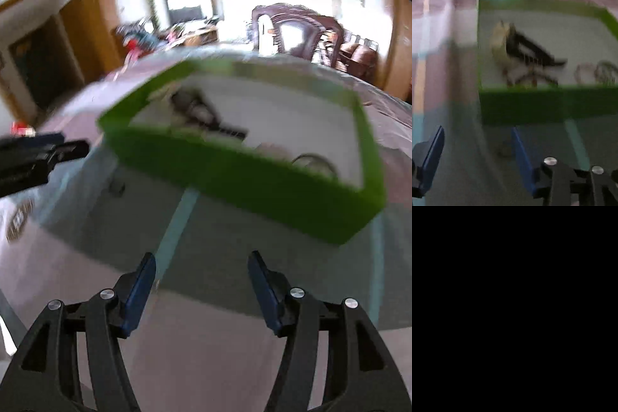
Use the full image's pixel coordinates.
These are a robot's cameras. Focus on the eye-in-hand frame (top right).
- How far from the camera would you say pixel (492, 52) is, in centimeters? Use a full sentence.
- The z-distance from the camera to pixel (492, 52) is 21.2 cm.
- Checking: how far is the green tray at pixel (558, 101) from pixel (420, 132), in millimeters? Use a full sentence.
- The straight-line distance between the green tray at pixel (558, 101) and pixel (420, 132) is 162 mm.
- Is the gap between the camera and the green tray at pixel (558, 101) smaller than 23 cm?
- Yes.
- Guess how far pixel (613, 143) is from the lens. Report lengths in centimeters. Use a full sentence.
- Looking through the camera, pixel (613, 143) is about 20.6 cm away.
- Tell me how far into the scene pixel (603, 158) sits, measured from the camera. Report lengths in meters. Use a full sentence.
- Seen from the camera, pixel (603, 158) lies at a depth of 0.193 m.
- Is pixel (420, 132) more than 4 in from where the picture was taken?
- Yes.
